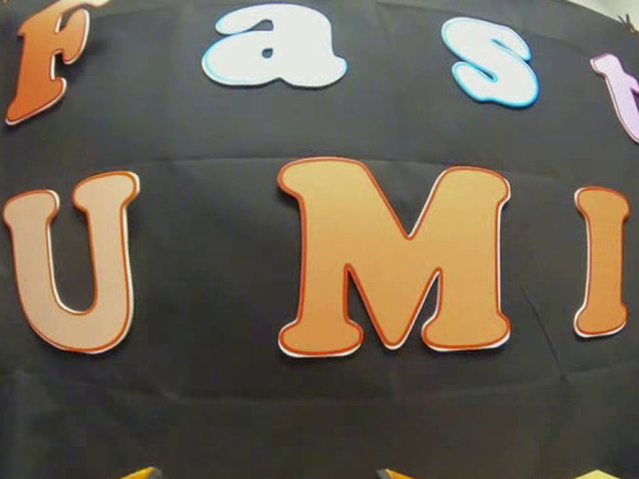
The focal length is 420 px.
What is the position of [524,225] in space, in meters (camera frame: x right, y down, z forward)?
(0.328, -0.035, 0.602)

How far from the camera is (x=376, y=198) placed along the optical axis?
0.58 meters

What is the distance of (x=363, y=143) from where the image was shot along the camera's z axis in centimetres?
58.8

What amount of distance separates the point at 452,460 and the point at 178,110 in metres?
0.77

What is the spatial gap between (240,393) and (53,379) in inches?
12.03

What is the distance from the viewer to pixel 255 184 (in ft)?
1.83

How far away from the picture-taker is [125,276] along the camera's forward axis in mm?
532

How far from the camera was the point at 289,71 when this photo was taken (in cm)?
58.6

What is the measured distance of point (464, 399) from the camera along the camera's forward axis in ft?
1.94

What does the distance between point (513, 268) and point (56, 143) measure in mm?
760

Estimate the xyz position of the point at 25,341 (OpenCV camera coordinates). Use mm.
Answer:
(-463, 168, 510)

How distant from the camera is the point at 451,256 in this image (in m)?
0.59

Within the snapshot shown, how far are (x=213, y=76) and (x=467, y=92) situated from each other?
40.0 cm

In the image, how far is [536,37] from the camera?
0.61m

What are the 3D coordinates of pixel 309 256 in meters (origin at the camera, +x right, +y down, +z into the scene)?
(-0.013, 0.026, 0.553)

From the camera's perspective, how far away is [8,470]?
1.461ft

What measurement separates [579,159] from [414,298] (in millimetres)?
402

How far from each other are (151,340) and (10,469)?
0.40 m
